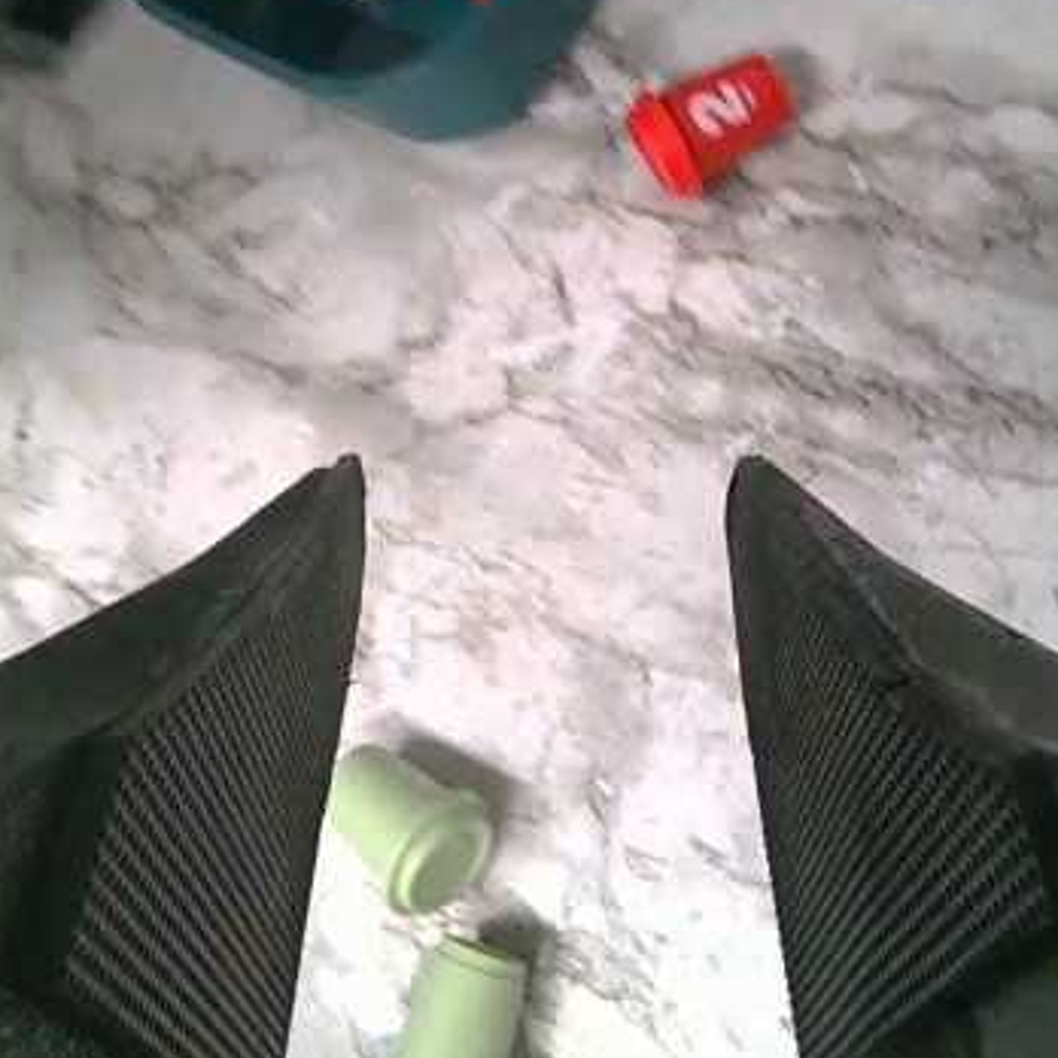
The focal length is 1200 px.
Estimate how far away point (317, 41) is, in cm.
44.0
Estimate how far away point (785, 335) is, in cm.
34.8
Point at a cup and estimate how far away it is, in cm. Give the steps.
Location: (424, 834)
Edge pixels: (364, 749), (462, 892)
Apparent size = √((462 − 364)² + (892 − 749)²) = 173 px
Actual size ≈ 4.7 cm
Depth = focal length × actual size / apparent size = 1200 × 4.7 / 173 = 32.6 cm
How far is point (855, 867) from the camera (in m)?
0.086
